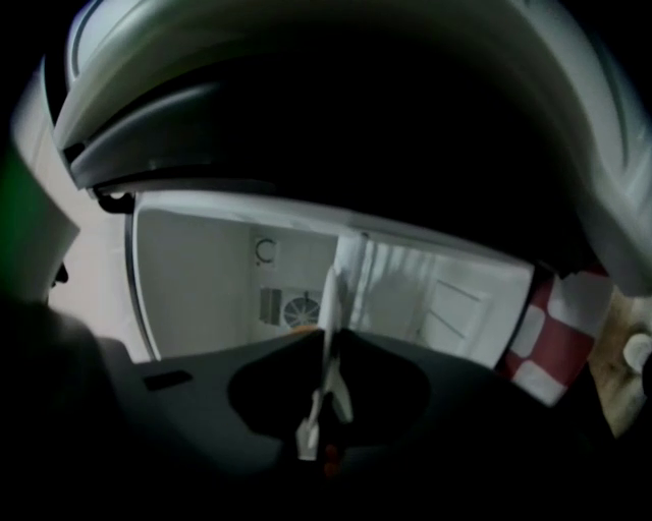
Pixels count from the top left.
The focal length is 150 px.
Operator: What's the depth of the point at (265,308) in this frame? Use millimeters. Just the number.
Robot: 308
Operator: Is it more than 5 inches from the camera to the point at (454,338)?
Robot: Yes.
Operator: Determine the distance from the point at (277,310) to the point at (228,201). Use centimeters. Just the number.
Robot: 28.0
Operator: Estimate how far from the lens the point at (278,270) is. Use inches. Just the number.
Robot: 11.6
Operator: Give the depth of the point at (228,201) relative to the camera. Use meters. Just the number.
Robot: 0.076
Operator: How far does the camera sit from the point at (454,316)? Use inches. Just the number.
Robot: 8.0
